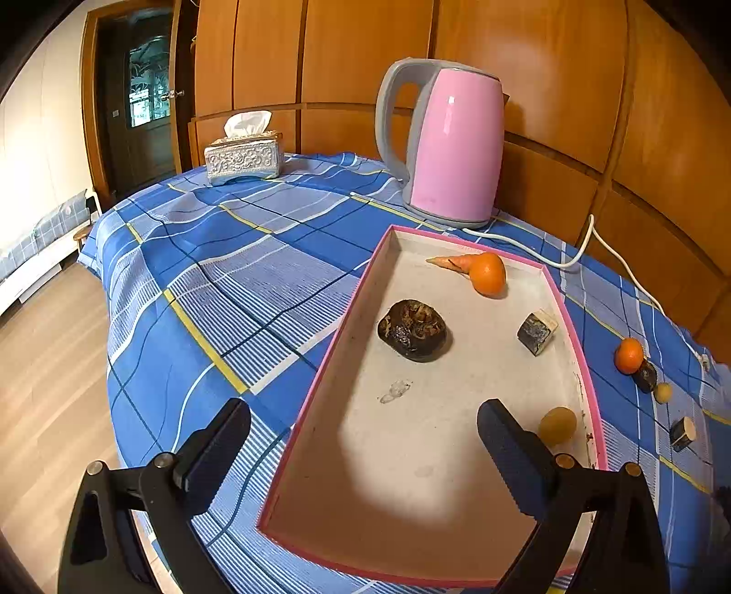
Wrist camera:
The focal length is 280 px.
Input: If motion from the dark mottled fruit seen at (413,329)'s position to the dark cut block seen at (537,329)'s position continued one more equal step, would it end up to the right or left of the dark cut block seen at (537,329)?
Output: right
Input: With one ping from a sonar on the camera, would it pick up the echo off the carrot seen at (450,262) before the one off the dark cut block seen at (537,329)?
Output: no
Input: Wiping the photo from its right edge toward its left edge, which gets reached sooner, the dark mottled fruit seen at (413,329) or the yellowish round fruit seen at (557,425)?
Output: the yellowish round fruit
Input: After a pan to centre the pink-rimmed tray seen at (578,347) that goes twice as far as needed, on which side of centre does the pink-rimmed tray seen at (578,347) end up, right or left?
Output: left
